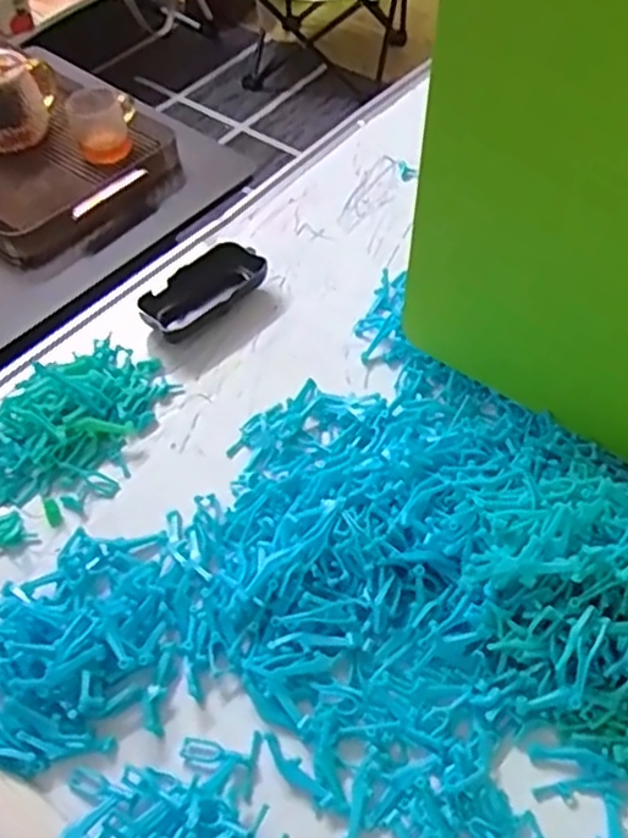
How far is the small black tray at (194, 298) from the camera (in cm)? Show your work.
Edge pixels: (149, 326), (255, 250)
Real span: about 10.6 cm
Apparent span = sqrt((255 - 149)^2 + (326 - 250)^2) = 130 px
Focal length: about 780 px
Distance = focal length * real span / apparent span = 780 * 10.6 / 130 = 63.6 cm
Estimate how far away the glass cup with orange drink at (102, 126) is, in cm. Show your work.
Edge pixels: (99, 87), (99, 166)
Real span: about 9.0 cm
Apparent span = 166 - 87 = 79 px
Distance = focal length * real span / apparent span = 780 * 9.0 / 79 = 88.9 cm
